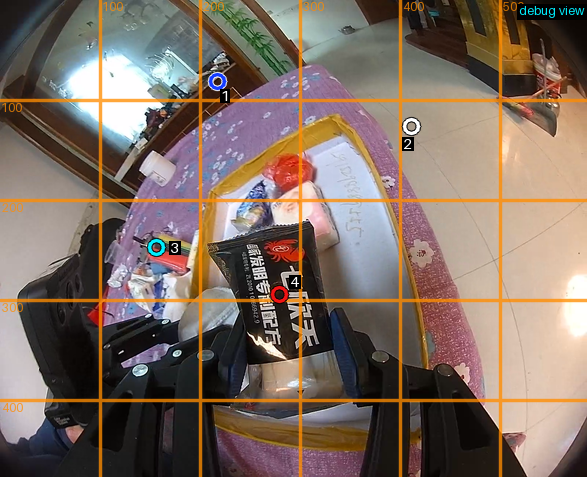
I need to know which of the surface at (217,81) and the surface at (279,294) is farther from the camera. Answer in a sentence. The surface at (217,81) is further away.
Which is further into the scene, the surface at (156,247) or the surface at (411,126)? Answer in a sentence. I'd go with the surface at (411,126).
